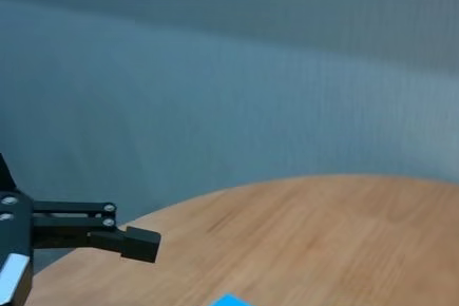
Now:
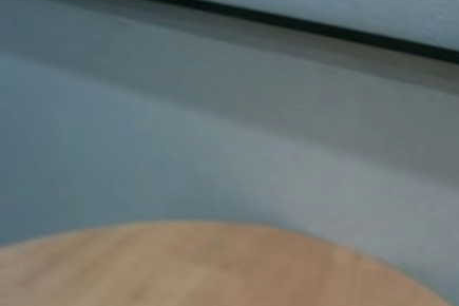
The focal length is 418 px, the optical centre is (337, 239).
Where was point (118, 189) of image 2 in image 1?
[275, 150]
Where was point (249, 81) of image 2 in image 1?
[417, 18]
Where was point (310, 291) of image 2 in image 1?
out of view
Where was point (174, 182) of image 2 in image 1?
[330, 138]
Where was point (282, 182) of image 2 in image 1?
[449, 129]
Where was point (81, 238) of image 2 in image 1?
[254, 192]
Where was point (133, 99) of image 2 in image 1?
[291, 56]
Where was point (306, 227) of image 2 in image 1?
out of view
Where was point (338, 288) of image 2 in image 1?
out of view
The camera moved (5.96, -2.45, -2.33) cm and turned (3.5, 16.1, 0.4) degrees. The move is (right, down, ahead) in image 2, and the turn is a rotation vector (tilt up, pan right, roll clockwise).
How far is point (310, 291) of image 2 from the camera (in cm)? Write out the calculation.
Same point in image 1: out of view, so can't triangulate
Depth ≈ 44.3 cm
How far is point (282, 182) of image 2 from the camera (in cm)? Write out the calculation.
Same point in image 1: (449, 129)
Lens distortion: small
With the camera's turn undone = (449, 129) rotated by (-3.5, -16.1, -0.4) degrees = (328, 159)
Shift in x = 328 - 282 = 46 px
Pixels from centre = 328 - 337 = -9 px
Depth = (focal length · move right - pixels from centre · move ahead) / shift = (418 · 5.96 - (-9) · (-2.33)) / 46 = (2491.28 - 20.97) / 46 = 2470.31 / 46 = 53.7 cm
